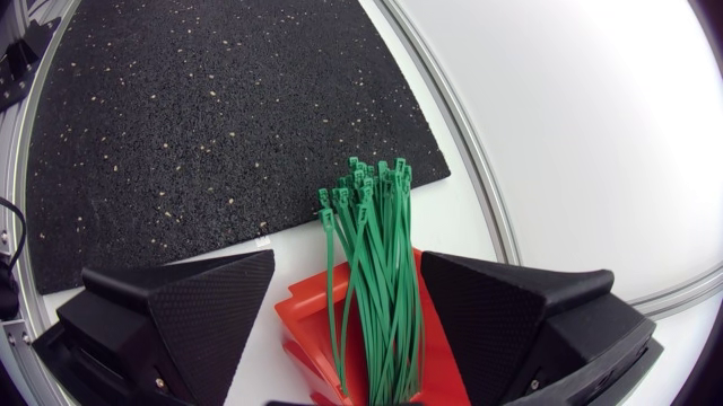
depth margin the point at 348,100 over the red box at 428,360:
10.5 centimeters
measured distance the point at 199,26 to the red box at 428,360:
51.6 centimeters
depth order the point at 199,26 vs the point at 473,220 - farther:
The point at 473,220
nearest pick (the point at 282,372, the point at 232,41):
The point at 282,372
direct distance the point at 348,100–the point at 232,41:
18.6 centimeters
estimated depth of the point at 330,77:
33.9 centimeters
